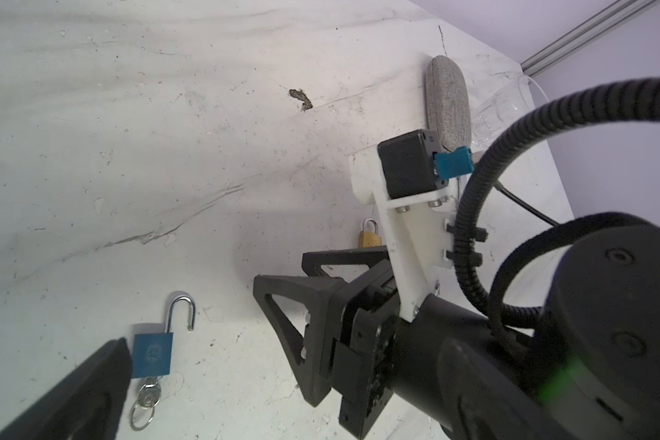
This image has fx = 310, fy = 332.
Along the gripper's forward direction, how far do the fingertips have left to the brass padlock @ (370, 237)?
20.6 cm forward.
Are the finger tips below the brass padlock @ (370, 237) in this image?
Yes.
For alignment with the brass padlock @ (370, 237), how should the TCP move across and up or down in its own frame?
It's 8.8 cm to the right and 10.8 cm down in the gripper's frame.
